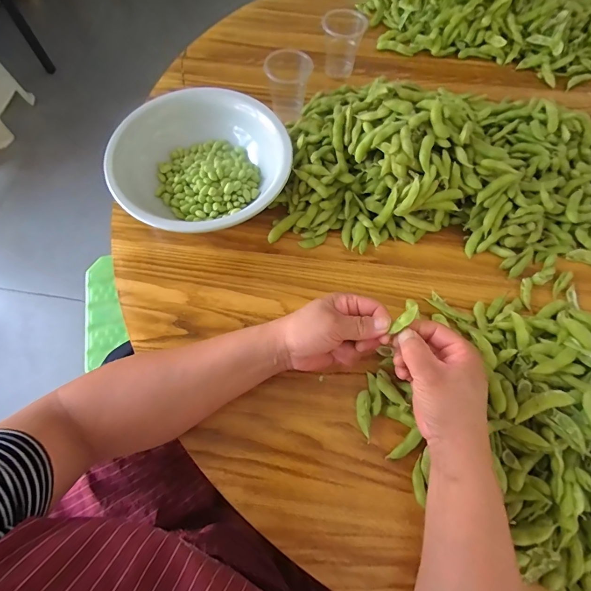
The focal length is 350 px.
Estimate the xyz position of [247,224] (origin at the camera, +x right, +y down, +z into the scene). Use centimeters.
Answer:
(-6.4, -9.4, 46.2)

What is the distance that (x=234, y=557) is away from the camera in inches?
14.31

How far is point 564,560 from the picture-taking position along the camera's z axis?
0.322 metres

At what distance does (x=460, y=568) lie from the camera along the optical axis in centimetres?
27.7

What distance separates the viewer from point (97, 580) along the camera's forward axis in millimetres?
208

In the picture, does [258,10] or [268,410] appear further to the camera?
[258,10]

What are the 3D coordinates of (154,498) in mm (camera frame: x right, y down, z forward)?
(-169, 243, 417)

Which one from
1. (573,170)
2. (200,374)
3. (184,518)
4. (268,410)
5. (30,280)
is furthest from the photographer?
(30,280)

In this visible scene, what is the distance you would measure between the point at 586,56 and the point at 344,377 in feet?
2.253

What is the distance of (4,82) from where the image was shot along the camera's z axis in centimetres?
132.2

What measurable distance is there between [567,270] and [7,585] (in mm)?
594

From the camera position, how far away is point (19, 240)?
48.62 inches

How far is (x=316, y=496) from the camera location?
35.1cm

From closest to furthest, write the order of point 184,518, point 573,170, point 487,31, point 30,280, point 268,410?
point 268,410, point 184,518, point 573,170, point 487,31, point 30,280

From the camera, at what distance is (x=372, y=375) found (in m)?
0.392

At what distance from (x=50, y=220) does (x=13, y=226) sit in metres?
0.113

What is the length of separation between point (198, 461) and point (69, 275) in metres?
1.248

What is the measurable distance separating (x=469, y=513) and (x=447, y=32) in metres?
0.711

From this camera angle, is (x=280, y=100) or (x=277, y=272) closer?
(x=277, y=272)

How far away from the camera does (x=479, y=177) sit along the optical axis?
1.386ft

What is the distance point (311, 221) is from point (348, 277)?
0.086 metres

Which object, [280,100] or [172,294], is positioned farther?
[280,100]

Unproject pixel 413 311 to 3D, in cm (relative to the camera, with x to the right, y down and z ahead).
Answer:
(10.8, 1.5, 32.2)
